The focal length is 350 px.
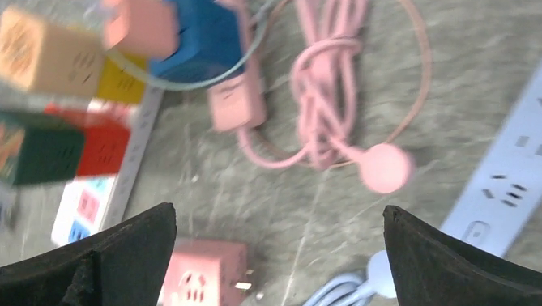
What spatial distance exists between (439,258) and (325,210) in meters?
0.236

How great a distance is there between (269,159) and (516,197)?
21.0 cm

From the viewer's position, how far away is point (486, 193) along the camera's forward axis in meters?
0.242

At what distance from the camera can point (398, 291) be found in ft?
0.406

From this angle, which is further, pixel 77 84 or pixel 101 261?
pixel 77 84

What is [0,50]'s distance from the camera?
0.974 feet

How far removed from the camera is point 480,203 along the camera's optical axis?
0.798 feet

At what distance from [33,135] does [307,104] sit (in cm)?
22.3

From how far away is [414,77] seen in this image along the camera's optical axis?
0.288 m

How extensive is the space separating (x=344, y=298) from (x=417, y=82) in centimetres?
19.1

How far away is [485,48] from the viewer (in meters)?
0.264

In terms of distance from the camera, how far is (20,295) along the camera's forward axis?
0.066 m

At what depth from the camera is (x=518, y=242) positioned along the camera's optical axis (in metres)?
0.250

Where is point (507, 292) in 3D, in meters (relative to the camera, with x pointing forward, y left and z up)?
(0.059, -0.043, -0.025)

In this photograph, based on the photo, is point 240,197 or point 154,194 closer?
point 240,197

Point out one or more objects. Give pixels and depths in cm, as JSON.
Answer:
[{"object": "pink round plug", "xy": [386, 168], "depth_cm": 24.9}, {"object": "light blue socket strip", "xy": [541, 145], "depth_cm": 22.5}]

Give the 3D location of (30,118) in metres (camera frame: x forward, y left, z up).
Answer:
(0.305, 0.201, 0.028)

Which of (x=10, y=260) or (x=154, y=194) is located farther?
(x=10, y=260)
